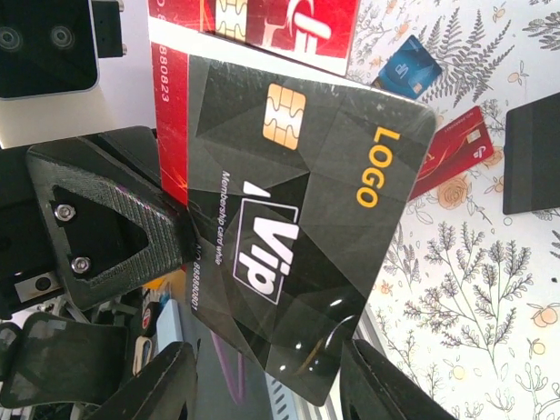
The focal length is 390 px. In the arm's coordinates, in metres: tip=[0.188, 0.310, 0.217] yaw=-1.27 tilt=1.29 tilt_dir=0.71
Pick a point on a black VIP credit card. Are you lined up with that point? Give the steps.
Black VIP credit card: pixel (307, 147)
Spot straight below the gripper: (283, 362)
Error right in the picture ~ 0.042 m
Error up in the picture ~ 0.024 m
Picture right, in the arm's axes = (cos(yaw), sin(yaw)) = (cos(-1.27), sin(-1.27)) = (0.296, -0.955)
Picture up, in the arm's axes = (-sin(yaw), cos(yaw)) = (0.955, 0.296)
Move = error right * picture right + error up * picture up = 0.042 * (0.296, -0.955) + 0.024 * (0.955, 0.296) = (0.035, -0.033) m
Goal = tip + move = (0.188, 0.310) + (0.035, -0.033) = (0.223, 0.277) m
Distance to move = sqrt(0.035**2 + (-0.033)**2) = 0.048 m
Lined up (within 0.02 m)? 0.048 >= 0.02, so no
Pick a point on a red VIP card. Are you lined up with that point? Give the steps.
Red VIP card: pixel (460, 149)
Spot straight below the gripper: (283, 362)
Error right in the picture ~ -0.020 m, ignoring height (the point only appears right of the landing spot because of the viewpoint)
Error up in the picture ~ 0.212 m
Picture right, in the arm's axes = (cos(yaw), sin(yaw)) = (cos(-1.27), sin(-1.27)) = (0.296, -0.955)
Picture up, in the arm's axes = (-sin(yaw), cos(yaw)) = (0.955, 0.296)
Move = error right * picture right + error up * picture up = -0.020 * (0.296, -0.955) + 0.212 * (0.955, 0.296) = (0.197, 0.082) m
Goal = tip + move = (0.188, 0.310) + (0.197, 0.082) = (0.385, 0.392) m
Distance to move = sqrt(0.197**2 + 0.082**2) = 0.213 m
Lined up (within 0.02 m)? 0.213 >= 0.02, so no
